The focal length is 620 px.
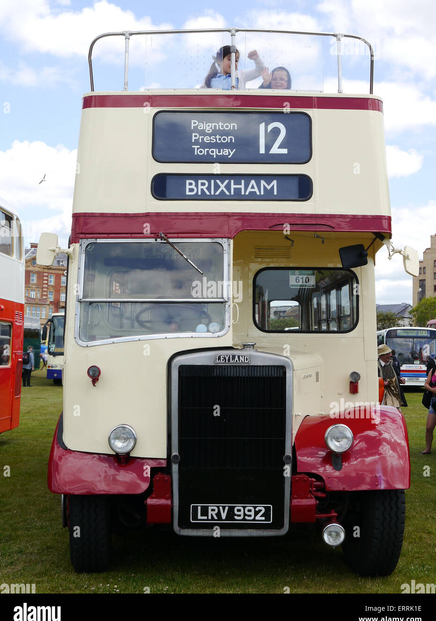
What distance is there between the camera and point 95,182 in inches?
207

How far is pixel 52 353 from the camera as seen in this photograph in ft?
95.6

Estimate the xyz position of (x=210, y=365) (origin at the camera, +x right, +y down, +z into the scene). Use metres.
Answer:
(-0.06, 0.42, 4.80)

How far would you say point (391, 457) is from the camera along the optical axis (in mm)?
4847

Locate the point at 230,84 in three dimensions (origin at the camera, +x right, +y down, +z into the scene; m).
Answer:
(0.12, -2.21, 6.07)

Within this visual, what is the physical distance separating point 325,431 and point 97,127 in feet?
10.4

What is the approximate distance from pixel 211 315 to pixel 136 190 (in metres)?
1.26

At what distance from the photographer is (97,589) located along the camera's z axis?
4.68 metres

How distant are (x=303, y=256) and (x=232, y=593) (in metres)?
3.24

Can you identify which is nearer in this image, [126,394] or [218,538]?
[126,394]

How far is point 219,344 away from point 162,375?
1.69 feet

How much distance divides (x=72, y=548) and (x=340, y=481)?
216cm

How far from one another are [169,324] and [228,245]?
2.72 feet

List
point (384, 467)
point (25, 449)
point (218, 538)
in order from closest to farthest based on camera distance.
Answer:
point (384, 467) < point (218, 538) < point (25, 449)

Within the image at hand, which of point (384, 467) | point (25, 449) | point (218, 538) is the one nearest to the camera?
point (384, 467)

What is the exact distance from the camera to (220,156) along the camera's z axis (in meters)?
5.36

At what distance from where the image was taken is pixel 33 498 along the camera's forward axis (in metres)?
8.01

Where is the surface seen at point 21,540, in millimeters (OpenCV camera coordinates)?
(-1960, 2299, 6213)

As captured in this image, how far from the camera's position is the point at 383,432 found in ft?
16.4

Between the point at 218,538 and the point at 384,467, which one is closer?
the point at 384,467

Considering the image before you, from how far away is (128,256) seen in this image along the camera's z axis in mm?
5129

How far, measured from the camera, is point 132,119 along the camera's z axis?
17.6ft
